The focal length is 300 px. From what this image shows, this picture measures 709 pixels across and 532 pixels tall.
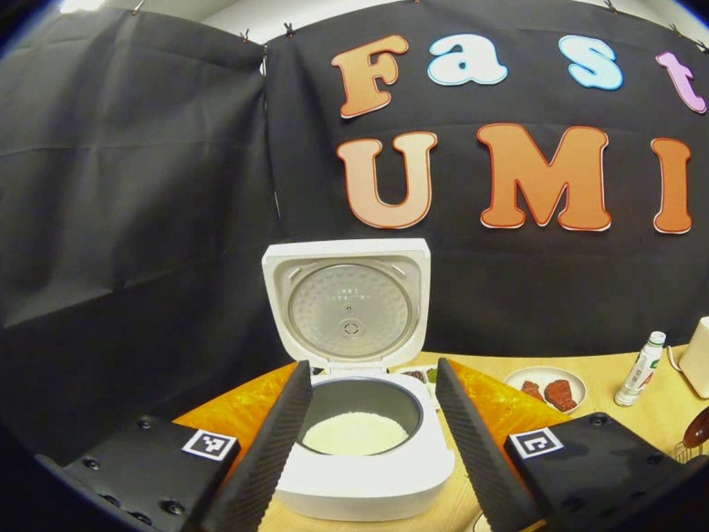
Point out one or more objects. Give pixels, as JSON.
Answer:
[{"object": "rice cooker", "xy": [360, 472]}]

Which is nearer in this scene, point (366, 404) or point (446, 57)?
point (366, 404)

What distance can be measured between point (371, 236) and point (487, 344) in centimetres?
52.1

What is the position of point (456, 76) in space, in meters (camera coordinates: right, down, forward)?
(0.282, -0.603, 0.619)

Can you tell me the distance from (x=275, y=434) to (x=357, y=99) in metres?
0.98

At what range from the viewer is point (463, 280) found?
777 millimetres

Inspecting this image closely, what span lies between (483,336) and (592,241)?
436 millimetres

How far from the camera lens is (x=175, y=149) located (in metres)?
0.65

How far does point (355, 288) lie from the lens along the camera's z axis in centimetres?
41.7

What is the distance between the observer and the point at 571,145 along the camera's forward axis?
0.52 m

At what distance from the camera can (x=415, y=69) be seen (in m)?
0.67

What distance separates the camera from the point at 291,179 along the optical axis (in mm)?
1016

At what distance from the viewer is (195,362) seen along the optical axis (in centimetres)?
73.4

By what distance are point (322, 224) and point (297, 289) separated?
2.010 feet

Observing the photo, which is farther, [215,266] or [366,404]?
[215,266]

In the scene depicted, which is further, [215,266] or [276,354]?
[276,354]

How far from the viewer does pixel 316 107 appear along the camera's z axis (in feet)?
2.89

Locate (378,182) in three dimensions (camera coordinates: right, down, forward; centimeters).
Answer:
(7.0, -28.3, 84.2)
